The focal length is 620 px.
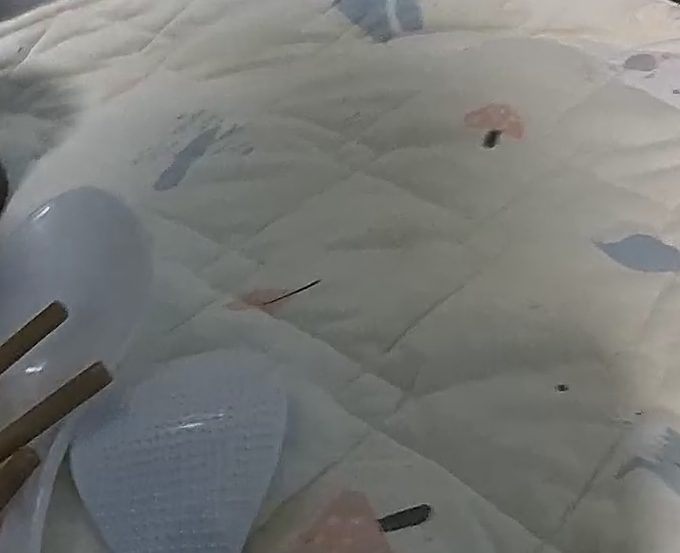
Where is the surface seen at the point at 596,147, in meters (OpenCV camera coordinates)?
(0.119, -0.064, 0.266)

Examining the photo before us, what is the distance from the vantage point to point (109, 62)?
321 millimetres

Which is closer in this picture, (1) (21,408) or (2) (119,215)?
(1) (21,408)

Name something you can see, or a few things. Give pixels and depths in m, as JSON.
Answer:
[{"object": "pale ladle", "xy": [78, 278], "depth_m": 0.207}, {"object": "pale rice paddle", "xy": [181, 508], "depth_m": 0.160}]

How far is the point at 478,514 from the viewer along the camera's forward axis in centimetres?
15.6

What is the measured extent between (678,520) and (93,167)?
0.28m

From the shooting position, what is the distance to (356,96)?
292 millimetres

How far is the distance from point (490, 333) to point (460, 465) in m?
0.05

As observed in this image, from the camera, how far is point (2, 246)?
231 millimetres

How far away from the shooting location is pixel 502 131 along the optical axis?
0.27m

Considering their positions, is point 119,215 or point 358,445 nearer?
point 358,445

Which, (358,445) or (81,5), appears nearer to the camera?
(358,445)

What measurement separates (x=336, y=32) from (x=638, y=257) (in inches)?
7.70

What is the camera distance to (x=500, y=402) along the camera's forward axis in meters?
0.18

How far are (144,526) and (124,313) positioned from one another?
0.232 ft

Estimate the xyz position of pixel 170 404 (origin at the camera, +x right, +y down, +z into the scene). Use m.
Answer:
(-0.053, 0.039, 0.183)

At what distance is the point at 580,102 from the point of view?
286 millimetres

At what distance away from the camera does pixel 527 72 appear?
0.30 m
